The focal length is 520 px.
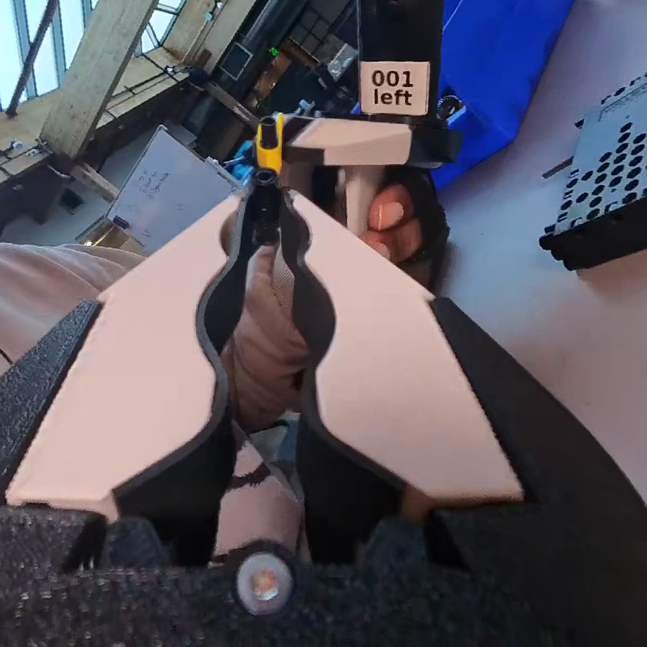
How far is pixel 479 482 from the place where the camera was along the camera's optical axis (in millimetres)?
71

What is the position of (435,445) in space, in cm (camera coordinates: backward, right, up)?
(-7.5, 1.4, -1.5)

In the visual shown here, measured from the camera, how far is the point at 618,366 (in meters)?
0.211

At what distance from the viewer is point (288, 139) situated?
0.562 ft

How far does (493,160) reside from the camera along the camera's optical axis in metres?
0.438

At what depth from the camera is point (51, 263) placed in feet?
1.259

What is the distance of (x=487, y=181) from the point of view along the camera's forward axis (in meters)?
0.424

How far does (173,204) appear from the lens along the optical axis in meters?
3.316

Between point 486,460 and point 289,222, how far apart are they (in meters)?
0.071

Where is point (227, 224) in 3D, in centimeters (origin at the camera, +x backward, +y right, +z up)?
(-11.4, -2.2, 2.3)

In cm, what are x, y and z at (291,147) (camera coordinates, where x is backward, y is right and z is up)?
(-16.5, -1.1, 6.0)

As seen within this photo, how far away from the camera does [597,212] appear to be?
233 mm

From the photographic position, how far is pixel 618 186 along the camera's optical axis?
0.231 meters
